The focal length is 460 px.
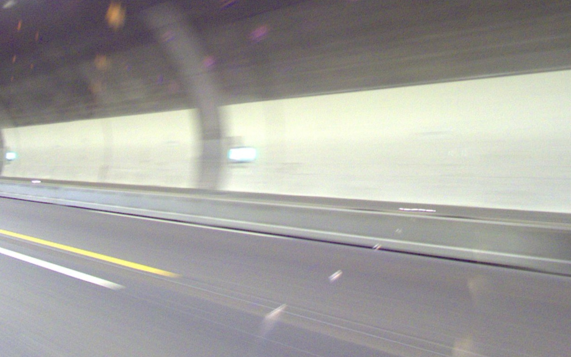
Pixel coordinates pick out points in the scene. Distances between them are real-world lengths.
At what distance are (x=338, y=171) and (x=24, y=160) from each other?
69.5ft

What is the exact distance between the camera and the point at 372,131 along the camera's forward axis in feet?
42.6

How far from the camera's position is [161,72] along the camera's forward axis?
55.3ft

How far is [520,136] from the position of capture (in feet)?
36.0

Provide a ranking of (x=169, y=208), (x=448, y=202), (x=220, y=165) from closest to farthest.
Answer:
1. (x=169, y=208)
2. (x=448, y=202)
3. (x=220, y=165)

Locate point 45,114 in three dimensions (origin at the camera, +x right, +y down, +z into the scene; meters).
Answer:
(-13.00, -3.33, 23.54)

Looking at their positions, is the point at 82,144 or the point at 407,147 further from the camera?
the point at 82,144

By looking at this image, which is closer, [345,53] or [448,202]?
[448,202]

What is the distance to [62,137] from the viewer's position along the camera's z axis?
23059 mm

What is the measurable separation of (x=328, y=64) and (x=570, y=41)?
5574mm

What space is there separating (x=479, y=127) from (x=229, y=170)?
8.10 m

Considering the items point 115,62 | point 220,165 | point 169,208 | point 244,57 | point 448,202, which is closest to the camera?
point 169,208

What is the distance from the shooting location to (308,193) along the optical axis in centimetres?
1379

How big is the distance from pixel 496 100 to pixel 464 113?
2.44 feet

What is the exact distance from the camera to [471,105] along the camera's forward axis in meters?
11.5

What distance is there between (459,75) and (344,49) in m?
2.97

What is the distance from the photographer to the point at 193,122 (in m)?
17.1

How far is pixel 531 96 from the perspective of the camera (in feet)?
35.1

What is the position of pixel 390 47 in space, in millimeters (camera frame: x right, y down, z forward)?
(2667, -3256, 11902)

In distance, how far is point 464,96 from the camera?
11.5 metres

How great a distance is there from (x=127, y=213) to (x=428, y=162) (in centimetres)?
761

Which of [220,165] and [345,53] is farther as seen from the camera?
[220,165]

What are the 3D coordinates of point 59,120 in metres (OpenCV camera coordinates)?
(-11.83, -2.93, 22.86)
